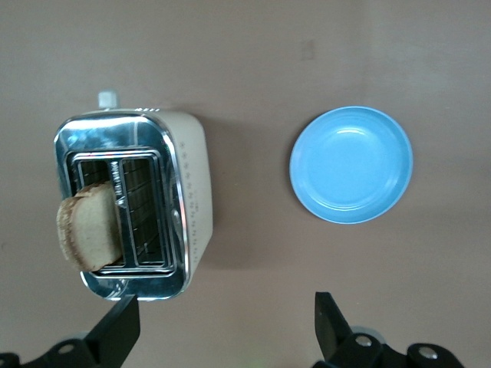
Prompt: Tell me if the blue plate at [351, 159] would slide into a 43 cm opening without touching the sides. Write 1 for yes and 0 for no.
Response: 1

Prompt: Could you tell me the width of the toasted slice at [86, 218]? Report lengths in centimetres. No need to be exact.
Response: Around 7 cm across.

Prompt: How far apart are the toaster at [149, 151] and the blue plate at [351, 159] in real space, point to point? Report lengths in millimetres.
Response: Best guess: 332 mm.

